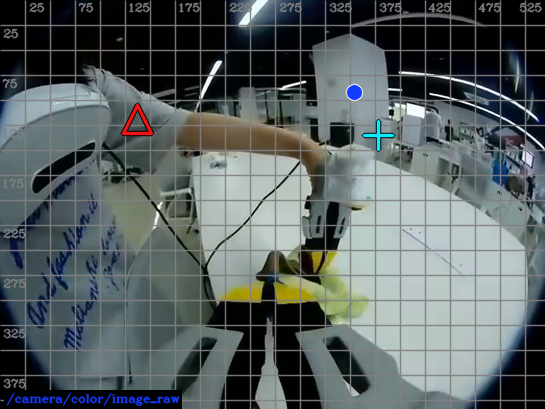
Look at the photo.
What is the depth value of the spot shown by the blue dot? Around 2.24m.
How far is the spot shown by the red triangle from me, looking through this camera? Around 0.20m.
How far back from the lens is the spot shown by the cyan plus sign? Around 2.24m.
